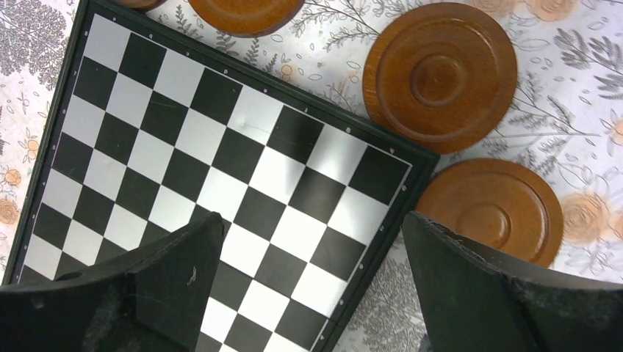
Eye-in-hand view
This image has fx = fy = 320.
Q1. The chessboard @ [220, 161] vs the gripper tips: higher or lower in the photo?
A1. The chessboard @ [220, 161] is higher in the photo.

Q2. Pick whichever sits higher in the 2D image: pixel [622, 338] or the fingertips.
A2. In the 2D image, the fingertips appear higher than pixel [622, 338].

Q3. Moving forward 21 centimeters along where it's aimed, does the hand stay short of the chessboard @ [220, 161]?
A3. no

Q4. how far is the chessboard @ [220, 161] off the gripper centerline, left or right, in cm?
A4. Around 7.6 centimeters to the left.

